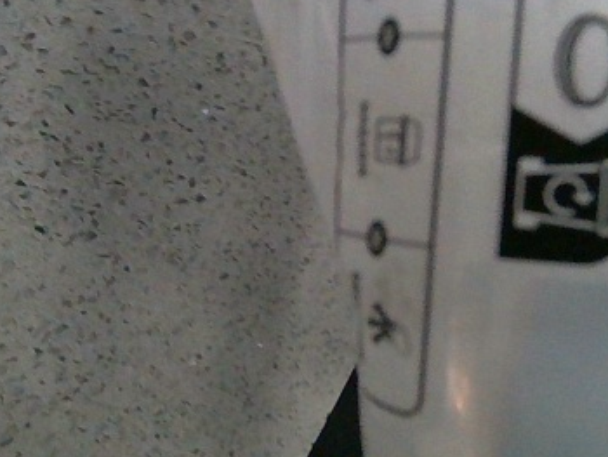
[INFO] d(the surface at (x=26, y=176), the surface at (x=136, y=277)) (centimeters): 4.0
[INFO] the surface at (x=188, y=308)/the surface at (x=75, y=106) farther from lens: surface at (x=188, y=308)
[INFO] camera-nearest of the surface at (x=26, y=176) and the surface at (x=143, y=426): surface at (x=26, y=176)
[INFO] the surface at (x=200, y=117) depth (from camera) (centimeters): 17.7
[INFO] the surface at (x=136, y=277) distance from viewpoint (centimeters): 17.7
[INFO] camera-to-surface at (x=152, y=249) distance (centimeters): 17.8
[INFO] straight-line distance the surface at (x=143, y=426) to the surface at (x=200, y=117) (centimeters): 8.5
